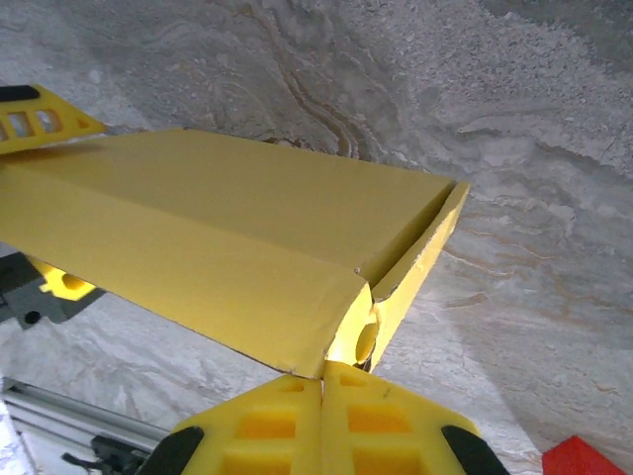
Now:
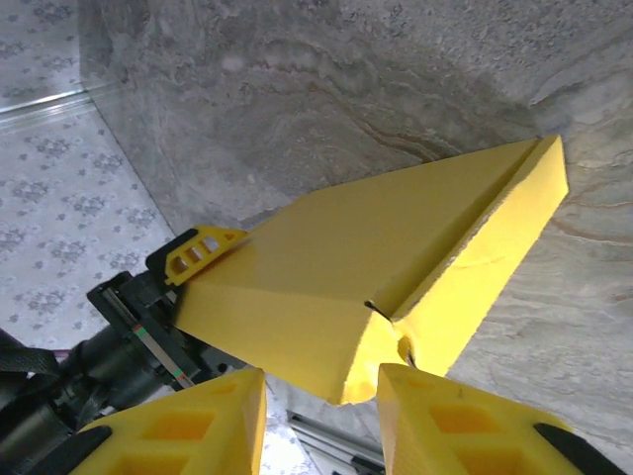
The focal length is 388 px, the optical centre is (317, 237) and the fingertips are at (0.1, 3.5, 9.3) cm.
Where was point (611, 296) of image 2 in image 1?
[446, 303]
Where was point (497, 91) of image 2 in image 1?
[437, 108]
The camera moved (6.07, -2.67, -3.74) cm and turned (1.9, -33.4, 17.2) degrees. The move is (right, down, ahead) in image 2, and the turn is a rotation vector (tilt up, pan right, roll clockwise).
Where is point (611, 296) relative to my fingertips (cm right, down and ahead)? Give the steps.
In image 1: (446, 303)
Lens distortion: small
With the camera's turn undone = (446, 303) rotated by (-1.9, 33.4, -17.2) degrees = (838, 245)
Shift in x = 838 - 611 = 227 px
Pixels from centre = 838 - 317 = 521 px
Depth = (focal length × move right - pixels from centre × move ahead) / shift = (388 × 6.07 - 521 × (-3.74)) / 227 = (2355.16 - (-1948.54)) / 227 = 4303.7 / 227 = 19.0 cm
Right of the camera ≈ 14.6 cm
Down from the camera ≈ 2.9 cm
From the fingertips = (right, down, depth) - fingertips = (14.6, 2.9, 19.0) - (0.1, 3.5, 9.3) = (14.5, -0.6, 9.7) cm
Between the fingers? no
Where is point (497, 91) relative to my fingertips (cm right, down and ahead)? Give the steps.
In image 1: (437, 108)
Lens distortion: small
With the camera's turn undone = (437, 108) rotated by (-1.9, 33.4, -17.2) degrees = (702, -16)
Shift in x = 702 - 497 = 205 px
Pixels from centre = 702 - 317 = 385 px
Depth = (focal length × move right - pixels from centre × move ahead) / shift = (388 × 6.07 - 385 × (-3.74)) / 205 = (2355.16 - (-1439.9)) / 205 = 3795.06 / 205 = 18.5 cm
Right of the camera = (x - centre x) × depth / focal length = (497 - 317) × 18.5 / 388 = 8.6 cm
Down from the camera = (y - centre y) × depth / focal length = (91 - 237) × 18.5 / 388 = -7.0 cm
From the fingertips = (right, down, depth) - fingertips = (8.6, -7.0, 18.5) - (0.1, 3.5, 9.3) = (8.5, -10.5, 9.2) cm
Between the fingers? no
